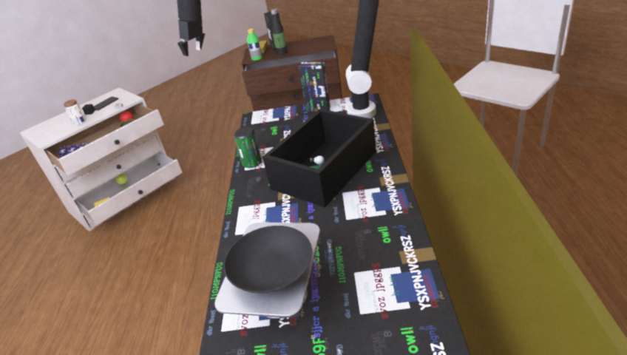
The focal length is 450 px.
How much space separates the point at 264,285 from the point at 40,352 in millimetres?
1661

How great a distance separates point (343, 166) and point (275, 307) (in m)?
0.529

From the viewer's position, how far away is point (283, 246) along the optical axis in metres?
1.001

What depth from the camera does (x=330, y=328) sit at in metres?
0.956

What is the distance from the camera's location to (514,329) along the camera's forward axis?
38.71 inches

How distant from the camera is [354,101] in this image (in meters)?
1.608

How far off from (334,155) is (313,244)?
1.087 feet

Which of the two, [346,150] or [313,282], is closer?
[313,282]

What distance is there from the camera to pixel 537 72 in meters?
2.462

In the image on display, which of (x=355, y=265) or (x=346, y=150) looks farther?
(x=346, y=150)

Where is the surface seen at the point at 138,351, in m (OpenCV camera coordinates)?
(-0.750, 0.747, 1.950)

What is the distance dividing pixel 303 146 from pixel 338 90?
46.10 inches

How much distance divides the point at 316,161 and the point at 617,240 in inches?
61.57

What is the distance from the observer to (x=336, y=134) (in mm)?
1492

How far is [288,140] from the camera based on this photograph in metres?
1.369

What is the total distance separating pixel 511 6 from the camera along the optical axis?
2.405 metres

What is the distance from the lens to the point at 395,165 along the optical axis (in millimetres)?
1381

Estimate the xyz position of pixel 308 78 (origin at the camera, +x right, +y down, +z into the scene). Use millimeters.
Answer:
(-17, -361, 1649)

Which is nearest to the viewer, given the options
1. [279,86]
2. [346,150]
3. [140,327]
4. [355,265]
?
[355,265]

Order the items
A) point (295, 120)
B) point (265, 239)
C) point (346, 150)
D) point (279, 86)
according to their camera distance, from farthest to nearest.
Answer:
point (279, 86)
point (295, 120)
point (346, 150)
point (265, 239)

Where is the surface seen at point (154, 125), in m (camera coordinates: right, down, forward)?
(-0.889, -0.292, 2.550)

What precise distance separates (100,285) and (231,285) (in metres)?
1.664

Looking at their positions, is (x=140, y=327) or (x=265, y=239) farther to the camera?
(x=140, y=327)
